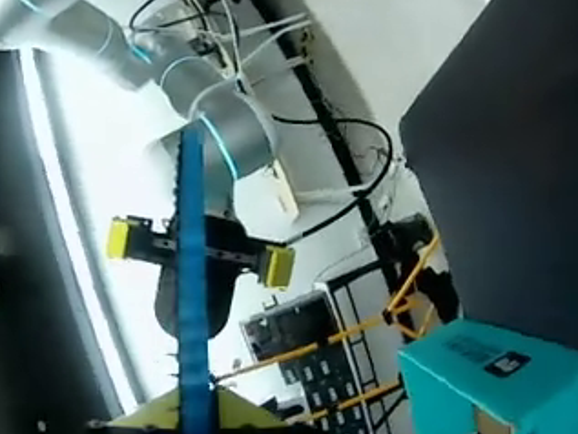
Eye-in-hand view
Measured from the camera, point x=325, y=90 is 10.6 ft away.
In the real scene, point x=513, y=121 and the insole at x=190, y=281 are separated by 1.5 ft, point to point.
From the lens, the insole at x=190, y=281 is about 0.3 ft away.
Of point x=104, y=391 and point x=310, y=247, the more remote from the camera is point x=310, y=247.
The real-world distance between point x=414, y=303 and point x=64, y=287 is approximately 8.9 ft.
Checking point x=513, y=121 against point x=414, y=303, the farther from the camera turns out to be point x=414, y=303.
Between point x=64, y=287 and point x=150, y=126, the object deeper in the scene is point x=150, y=126.
